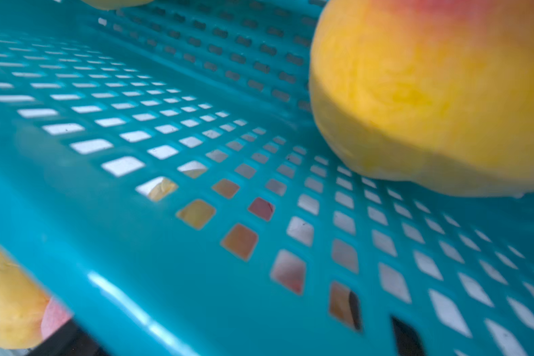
To line up with the peach at column 441, row 62, the gripper must shift right.
In my own camera frame, to point at the peach at column 441, row 62 I have to go up.
Measured from the camera, the peach at column 441, row 62 is 5.6 cm away.
